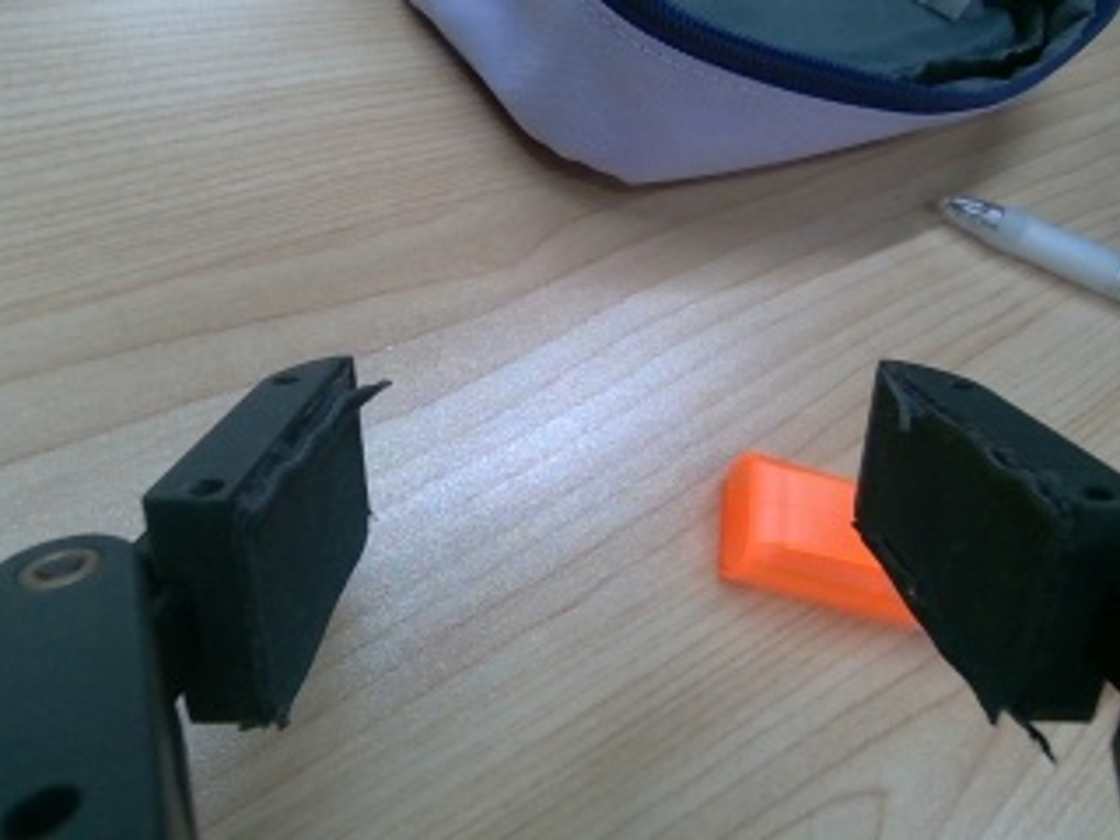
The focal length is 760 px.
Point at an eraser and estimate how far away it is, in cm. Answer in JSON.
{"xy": [796, 554], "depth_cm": 13.1}
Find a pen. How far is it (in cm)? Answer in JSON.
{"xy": [1006, 229], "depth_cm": 20.7}
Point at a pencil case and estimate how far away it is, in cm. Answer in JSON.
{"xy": [666, 89], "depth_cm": 15.1}
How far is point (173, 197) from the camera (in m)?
0.144
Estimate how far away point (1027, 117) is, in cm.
25.6
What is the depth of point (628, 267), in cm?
17.0
